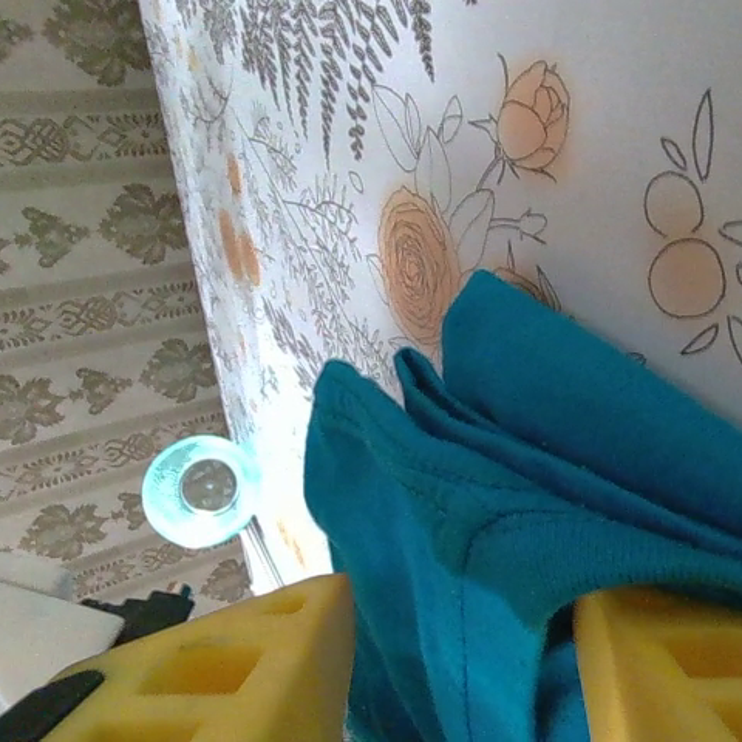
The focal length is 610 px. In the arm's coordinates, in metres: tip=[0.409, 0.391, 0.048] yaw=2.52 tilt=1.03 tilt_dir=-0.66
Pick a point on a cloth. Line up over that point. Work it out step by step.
Cloth: pixel (549, 475)
Spot straight below the gripper: (481, 593)
Gap right in the image: about -0.002 m
Gap up in the image: about 0.015 m
Image right, in the arm's axes = (cos(yaw), sin(yaw)) = (cos(2.52), sin(2.52)) = (-0.813, 0.582)
Image up, in the arm's axes = (-sin(yaw), cos(yaw)) = (-0.582, -0.813)
Move = gap right * image right + gap up * image up = -0.002 * (-0.813, 0.582) + 0.015 * (-0.582, -0.813) = (-0.007, -0.013) m
Target = tip + move = (0.409, 0.391) + (-0.007, -0.013) = (0.402, 0.378) m
Length of the move = sqrt((-0.007)^2 + (-0.013)^2) = 0.015 m
Lined up before the move (within 0.02 m)? 0.015 < 0.02, so yes
